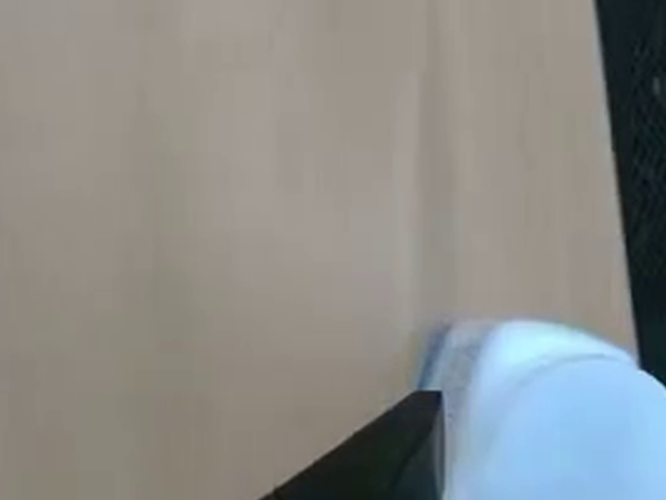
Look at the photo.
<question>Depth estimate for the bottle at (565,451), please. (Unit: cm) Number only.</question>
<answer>13.8</answer>
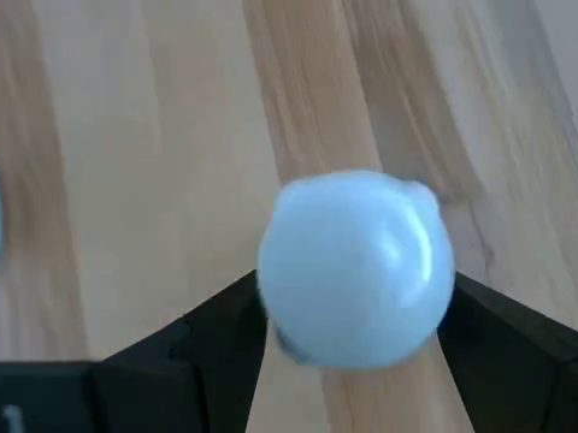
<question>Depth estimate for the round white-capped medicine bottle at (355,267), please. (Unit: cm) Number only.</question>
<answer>7.4</answer>
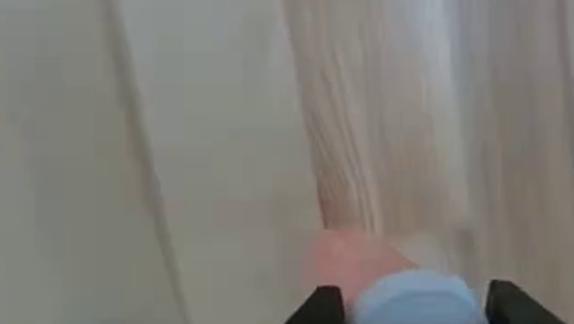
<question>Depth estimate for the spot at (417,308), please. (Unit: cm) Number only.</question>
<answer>9.0</answer>
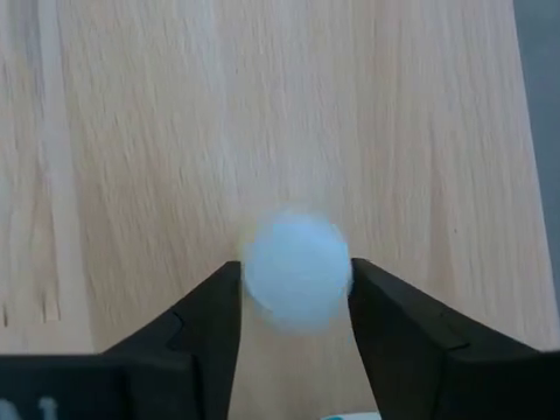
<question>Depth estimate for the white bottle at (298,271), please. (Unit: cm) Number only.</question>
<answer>8.9</answer>
